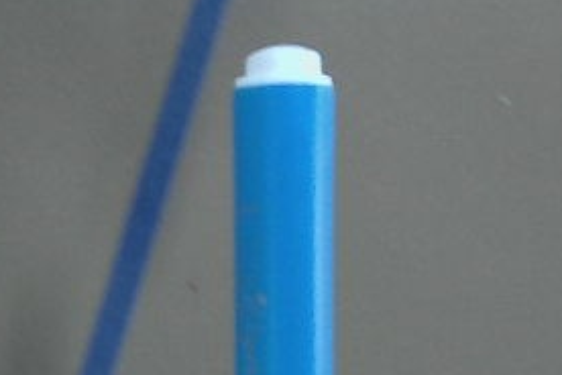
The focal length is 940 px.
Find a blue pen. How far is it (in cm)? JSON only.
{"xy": [286, 90], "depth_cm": 13.0}
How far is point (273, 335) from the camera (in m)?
0.131
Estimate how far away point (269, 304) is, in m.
0.131
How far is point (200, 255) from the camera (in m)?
0.288
